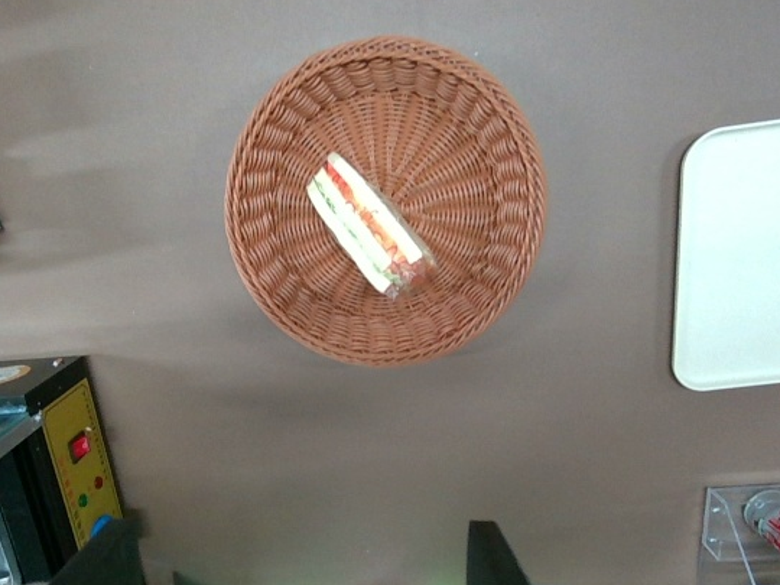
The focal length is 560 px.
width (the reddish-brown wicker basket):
287 millimetres.
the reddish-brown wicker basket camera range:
519 millimetres.
